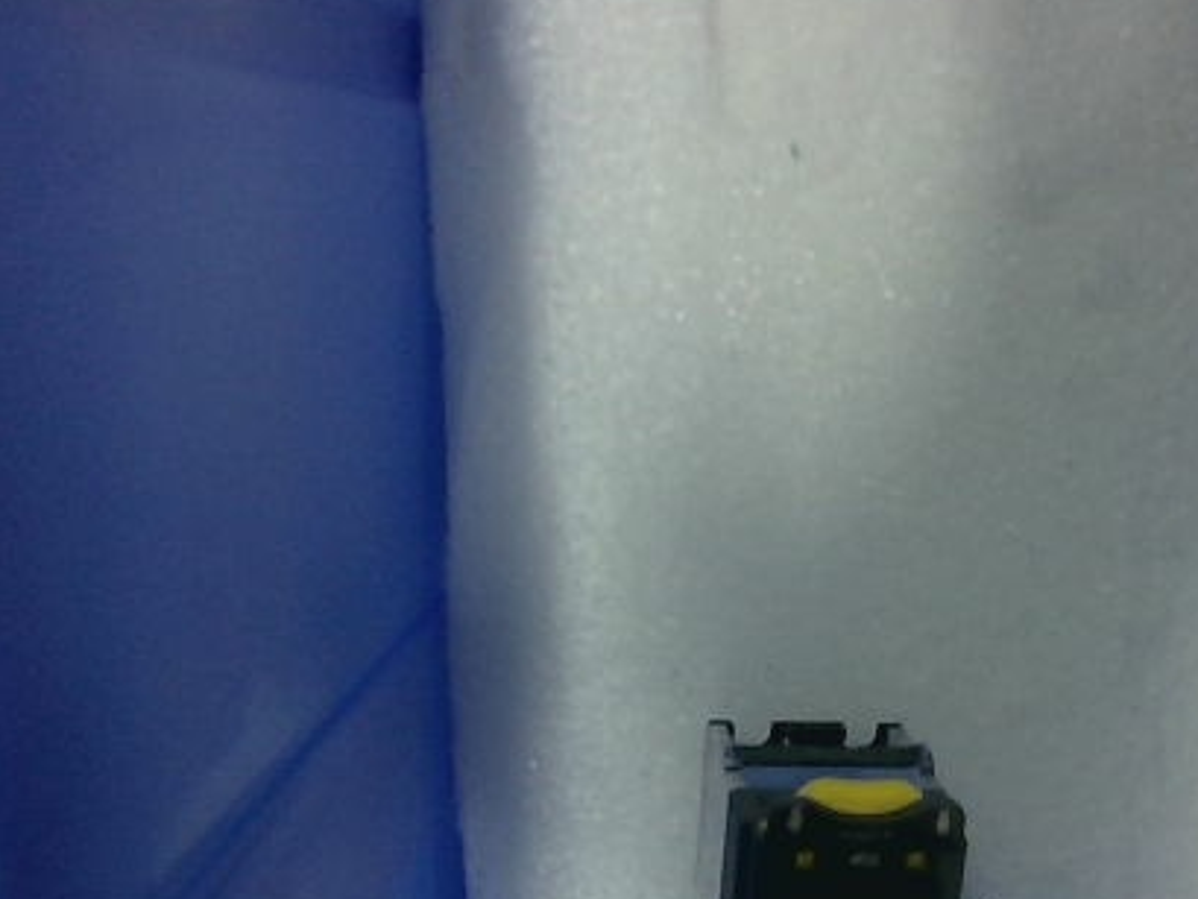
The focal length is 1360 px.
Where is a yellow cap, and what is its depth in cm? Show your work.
Position in the image: (845, 797)
Opposite edges: (800, 794), (920, 800)
Size in the image = √((920 − 800)² + (800 − 794)²) = 120 px
Real size ≈ 1.4 cm
Depth = focal length × real size ÷ size in the image = 1360 × 1.4 ÷ 120 = 15.9 cm
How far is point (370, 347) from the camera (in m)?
0.175
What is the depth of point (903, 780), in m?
0.167
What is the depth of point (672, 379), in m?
0.193
